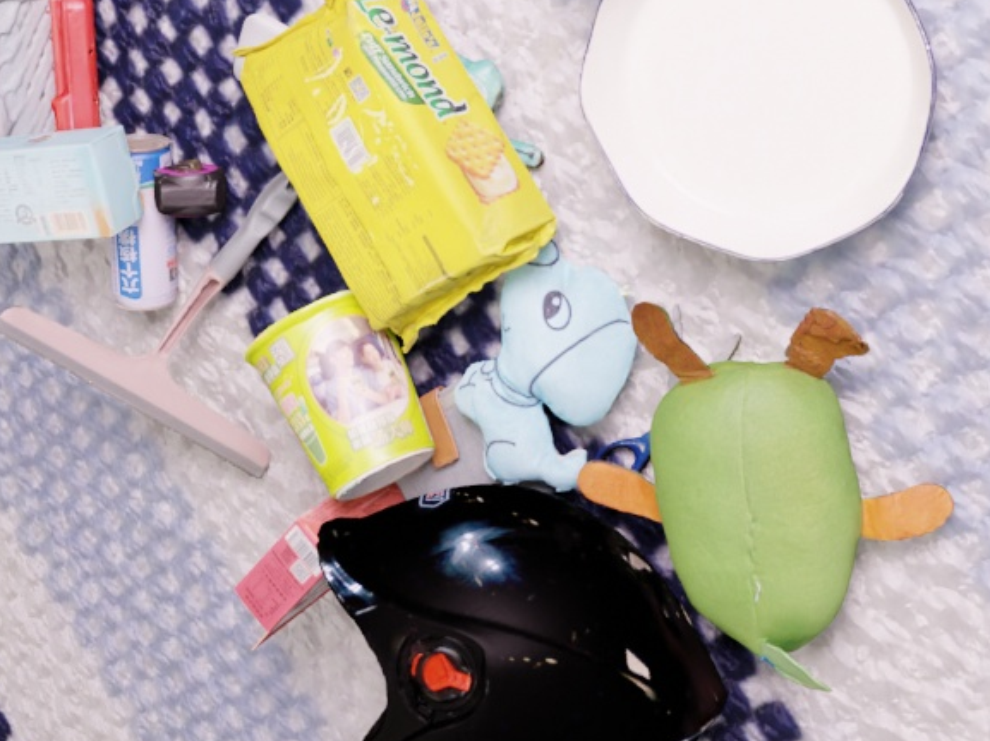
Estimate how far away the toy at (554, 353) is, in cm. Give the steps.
Edge pixels: (594, 268), (492, 479)
Actual size ≈ 15.6 cm
Apparent size = √((594 − 492)² + (479 − 268)²) = 234 px
Focal length ≈ 1570 px
Distance from the camera = focal length × actual size ÷ apparent size = 1570 × 15.6 ÷ 234 = 104.7 cm
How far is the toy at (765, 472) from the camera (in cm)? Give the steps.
Edge pixels: (632, 307), (942, 526)
Actual size ≈ 23.3 cm
Apparent size = √((942 − 632)² + (526 − 307)²) = 380 px
Distance from the camera = focal length × actual size ÷ apparent size = 1570 × 23.3 ÷ 380 = 96.3 cm
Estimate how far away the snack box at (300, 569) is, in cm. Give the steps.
Edge pixels: (255, 646), (404, 497)
Actual size ≈ 15.7 cm
Apparent size = √((404 − 255)² + (646 − 497)²) = 211 px
Distance from the camera = focal length × actual size ÷ apparent size = 1570 × 15.7 ÷ 211 = 116.8 cm
